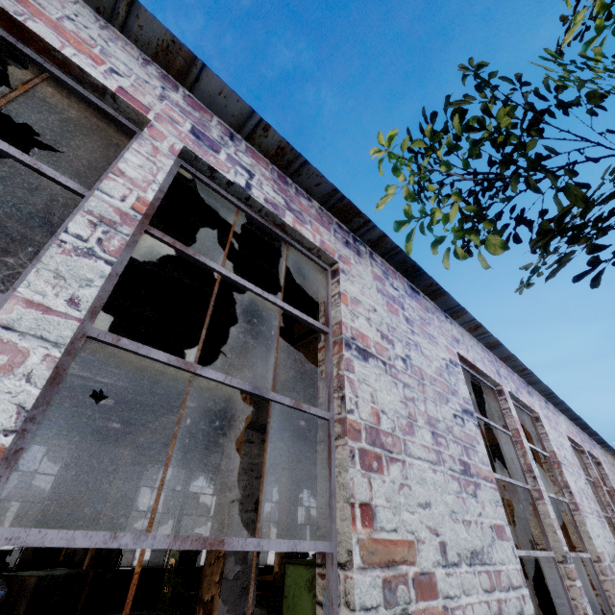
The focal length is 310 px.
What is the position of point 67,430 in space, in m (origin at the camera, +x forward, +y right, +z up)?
(9.88, -7.70, -3.93)

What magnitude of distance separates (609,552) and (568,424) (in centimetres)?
347

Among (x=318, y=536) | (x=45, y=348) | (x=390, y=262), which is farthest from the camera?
(x=390, y=262)

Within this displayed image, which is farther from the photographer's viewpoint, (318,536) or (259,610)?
(259,610)

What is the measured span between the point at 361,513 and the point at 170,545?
3.83ft

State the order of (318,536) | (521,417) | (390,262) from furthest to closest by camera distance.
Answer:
1. (521,417)
2. (390,262)
3. (318,536)

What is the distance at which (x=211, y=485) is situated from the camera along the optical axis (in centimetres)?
3800

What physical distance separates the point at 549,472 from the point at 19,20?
910 cm

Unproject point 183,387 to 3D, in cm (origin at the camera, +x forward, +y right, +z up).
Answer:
(709, -287, -185)

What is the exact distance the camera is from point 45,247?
147 cm

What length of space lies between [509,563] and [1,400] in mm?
4154

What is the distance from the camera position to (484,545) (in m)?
2.79

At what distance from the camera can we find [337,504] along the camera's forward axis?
1.99 metres

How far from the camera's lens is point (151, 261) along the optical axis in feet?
12.4

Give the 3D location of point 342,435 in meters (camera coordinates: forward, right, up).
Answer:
(2.20, 0.25, -0.92)

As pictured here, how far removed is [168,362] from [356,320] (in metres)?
1.79

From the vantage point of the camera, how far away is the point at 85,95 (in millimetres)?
2029

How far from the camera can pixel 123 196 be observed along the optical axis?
175cm

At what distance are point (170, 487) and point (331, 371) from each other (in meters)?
23.6

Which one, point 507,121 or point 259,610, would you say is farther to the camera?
point 259,610

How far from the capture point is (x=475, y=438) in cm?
368

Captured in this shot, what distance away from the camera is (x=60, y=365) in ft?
4.30

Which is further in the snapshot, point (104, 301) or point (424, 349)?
point (424, 349)
